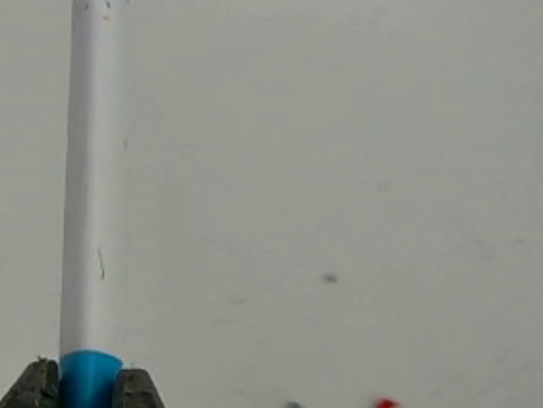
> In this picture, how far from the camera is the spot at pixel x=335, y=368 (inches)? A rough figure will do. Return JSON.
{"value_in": 15}
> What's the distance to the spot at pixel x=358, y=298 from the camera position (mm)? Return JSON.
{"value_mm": 398}
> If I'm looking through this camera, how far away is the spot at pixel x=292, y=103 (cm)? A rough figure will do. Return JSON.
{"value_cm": 44}
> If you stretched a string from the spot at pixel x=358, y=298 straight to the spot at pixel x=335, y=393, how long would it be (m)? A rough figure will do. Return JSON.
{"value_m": 0.06}
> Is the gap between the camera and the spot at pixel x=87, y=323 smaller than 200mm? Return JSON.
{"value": true}
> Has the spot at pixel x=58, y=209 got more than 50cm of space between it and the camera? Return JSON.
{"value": false}
